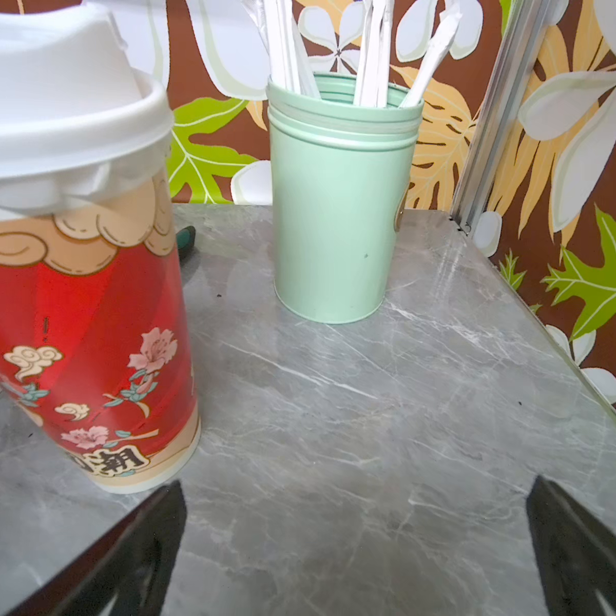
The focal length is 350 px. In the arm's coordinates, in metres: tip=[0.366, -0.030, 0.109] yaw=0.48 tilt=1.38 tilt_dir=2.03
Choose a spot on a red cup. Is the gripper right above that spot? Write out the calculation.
Red cup: at (54, 293)
Spot straight below the gripper: (325, 615)
Gap right in the picture ≈ -0.089 m
Gap up in the picture ≈ 0.035 m
Picture right, in the arm's axes = (cos(yaw), sin(yaw)) = (cos(0.48), sin(0.48)) = (0.887, 0.462)
Picture up, in the arm's axes = (-sin(yaw), cos(yaw)) = (-0.462, 0.887)
Move = gap right · picture right + gap up · picture up = -0.089 · (0.887, 0.462) + 0.035 · (-0.462, 0.887) = (-0.095, -0.010) m
New position = tip + move = (0.366, -0.030) + (-0.095, -0.010) = (0.271, -0.040) m
Distance to move = √((-0.095)² + (-0.010)²) = 0.096 m
Lined up (within 0.02 m)? 0.096 ≥ 0.02, so no
